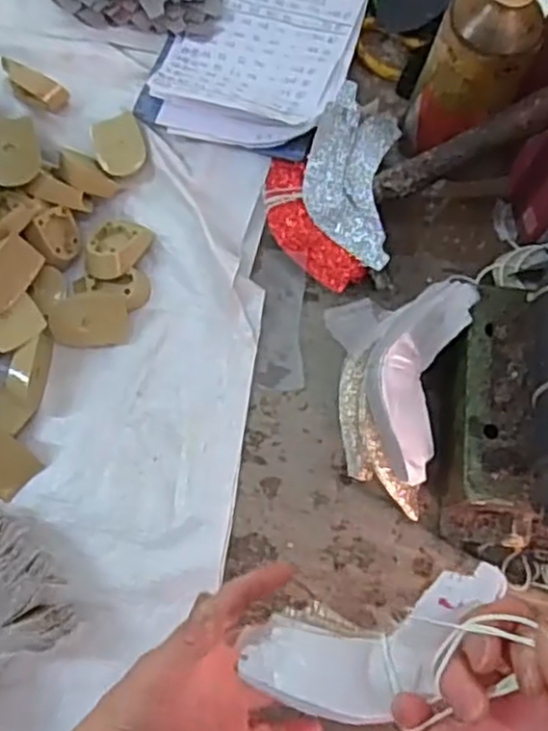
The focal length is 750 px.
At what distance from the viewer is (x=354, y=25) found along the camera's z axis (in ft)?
2.104

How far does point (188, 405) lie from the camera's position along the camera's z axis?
56.1 cm

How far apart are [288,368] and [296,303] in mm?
53

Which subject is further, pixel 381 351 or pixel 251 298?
pixel 251 298

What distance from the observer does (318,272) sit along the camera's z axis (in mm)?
583

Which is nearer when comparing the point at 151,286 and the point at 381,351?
the point at 381,351

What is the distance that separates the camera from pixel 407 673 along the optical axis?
0.356m

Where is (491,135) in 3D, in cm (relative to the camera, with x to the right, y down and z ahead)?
(14.5, -15.4, 50.5)

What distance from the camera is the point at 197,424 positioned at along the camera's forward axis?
1.826 feet

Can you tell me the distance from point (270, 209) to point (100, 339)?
6.65 inches

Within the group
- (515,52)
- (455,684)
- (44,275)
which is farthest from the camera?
(44,275)

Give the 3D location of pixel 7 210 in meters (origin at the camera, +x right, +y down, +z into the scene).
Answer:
(-0.194, -0.113, 0.533)

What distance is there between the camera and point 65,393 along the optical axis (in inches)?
21.89

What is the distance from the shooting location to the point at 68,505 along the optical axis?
534mm

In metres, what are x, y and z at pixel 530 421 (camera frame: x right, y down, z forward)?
(0.164, 0.036, 0.487)

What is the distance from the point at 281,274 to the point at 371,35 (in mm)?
239

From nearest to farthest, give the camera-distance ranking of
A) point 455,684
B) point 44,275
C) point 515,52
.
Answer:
point 455,684, point 515,52, point 44,275

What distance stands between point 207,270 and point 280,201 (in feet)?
0.260

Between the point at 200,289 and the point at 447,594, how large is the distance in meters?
0.315

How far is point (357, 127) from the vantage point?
57.4cm

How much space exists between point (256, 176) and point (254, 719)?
0.400 metres

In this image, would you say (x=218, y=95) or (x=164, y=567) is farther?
(x=218, y=95)

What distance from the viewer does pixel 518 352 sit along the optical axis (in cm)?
50.1
